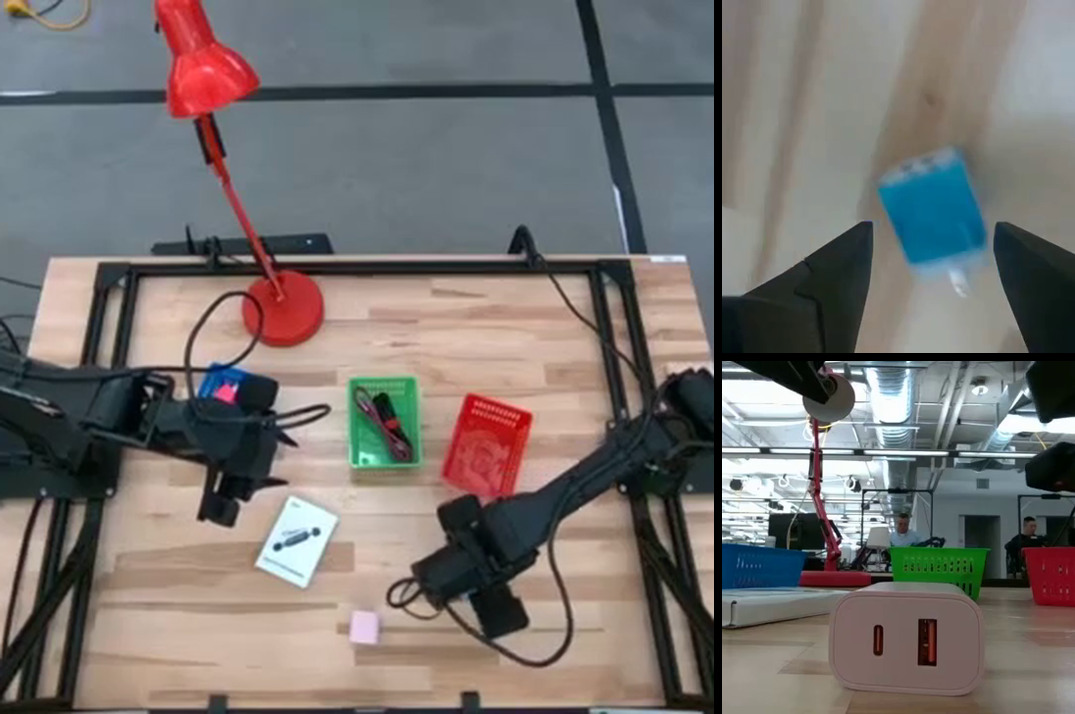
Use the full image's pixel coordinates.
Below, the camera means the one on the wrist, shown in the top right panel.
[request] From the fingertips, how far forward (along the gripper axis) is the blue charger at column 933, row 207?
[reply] 0.2 inches
